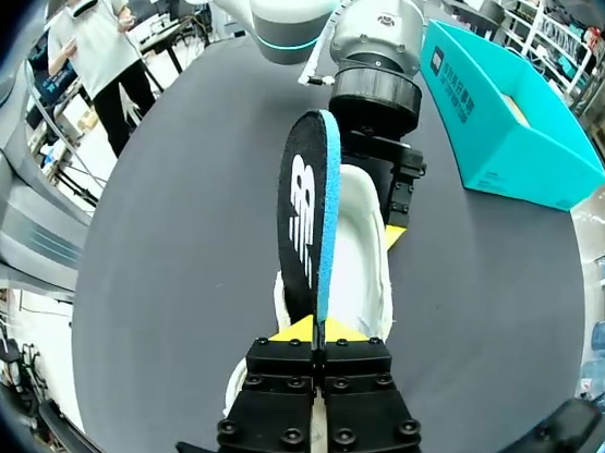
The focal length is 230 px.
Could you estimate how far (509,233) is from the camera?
8.94 inches

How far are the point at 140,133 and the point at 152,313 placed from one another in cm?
40.4

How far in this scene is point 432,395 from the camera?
16.9cm

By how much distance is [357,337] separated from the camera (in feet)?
0.287

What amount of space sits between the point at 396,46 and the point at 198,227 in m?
0.303

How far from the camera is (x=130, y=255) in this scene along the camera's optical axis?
0.908ft

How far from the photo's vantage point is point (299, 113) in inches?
13.46

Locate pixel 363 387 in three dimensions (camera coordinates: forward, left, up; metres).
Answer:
(0.063, -0.020, -0.056)

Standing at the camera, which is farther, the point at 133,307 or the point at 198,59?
the point at 198,59

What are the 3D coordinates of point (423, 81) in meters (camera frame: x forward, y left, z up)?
(0.370, -0.253, 0.318)

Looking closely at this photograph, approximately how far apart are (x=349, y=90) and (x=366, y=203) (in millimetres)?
80

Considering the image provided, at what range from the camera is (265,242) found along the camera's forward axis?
26.1cm

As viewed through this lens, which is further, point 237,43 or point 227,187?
point 237,43

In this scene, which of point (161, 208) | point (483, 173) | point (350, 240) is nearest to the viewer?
point (350, 240)

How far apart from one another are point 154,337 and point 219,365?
0.338ft

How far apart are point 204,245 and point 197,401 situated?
0.197 metres

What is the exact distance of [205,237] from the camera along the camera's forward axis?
27.2 centimetres

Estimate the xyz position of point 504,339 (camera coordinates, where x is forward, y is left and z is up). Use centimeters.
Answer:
(17.5, -24.9, -14.1)

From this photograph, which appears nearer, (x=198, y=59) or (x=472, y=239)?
(x=472, y=239)

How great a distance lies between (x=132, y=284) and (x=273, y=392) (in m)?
0.307

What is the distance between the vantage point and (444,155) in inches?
11.29

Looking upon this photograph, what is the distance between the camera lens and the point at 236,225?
0.273 meters

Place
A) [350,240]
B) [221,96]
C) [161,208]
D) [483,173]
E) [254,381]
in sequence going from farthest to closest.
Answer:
[221,96] > [161,208] > [483,173] > [350,240] > [254,381]
